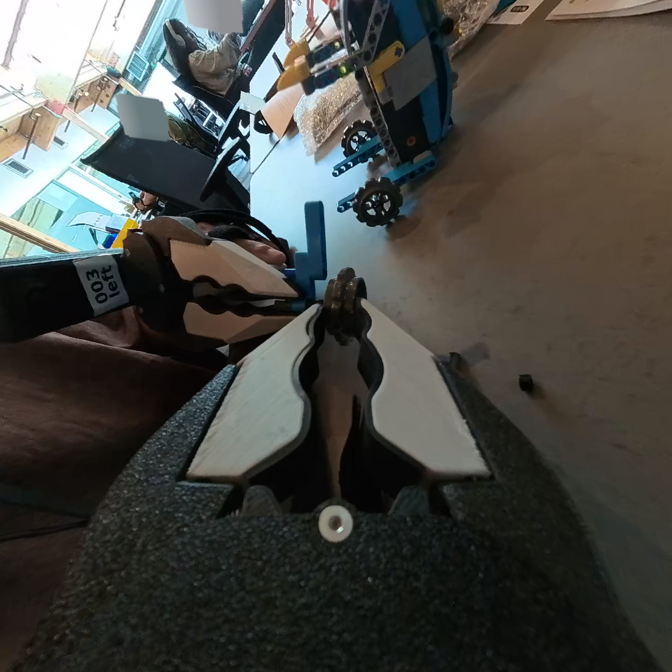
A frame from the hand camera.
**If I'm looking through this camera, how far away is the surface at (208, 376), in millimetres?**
Depth: 384mm.

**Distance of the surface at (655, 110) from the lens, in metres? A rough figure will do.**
It's 0.14m away.

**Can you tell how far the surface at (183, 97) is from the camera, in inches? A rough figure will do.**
I'd say 160in.

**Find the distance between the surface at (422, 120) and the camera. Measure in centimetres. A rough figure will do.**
Roughly 22cm.

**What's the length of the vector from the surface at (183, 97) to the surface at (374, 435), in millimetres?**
It comes to 5568mm.

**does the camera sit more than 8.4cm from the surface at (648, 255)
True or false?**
true

